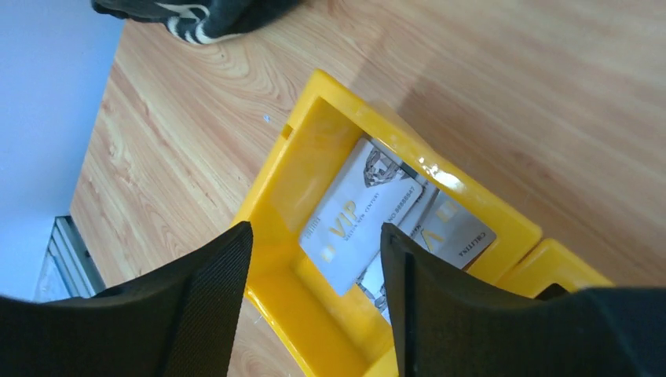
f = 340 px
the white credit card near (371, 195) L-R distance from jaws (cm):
3.1 to the right
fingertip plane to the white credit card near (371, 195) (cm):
4.7
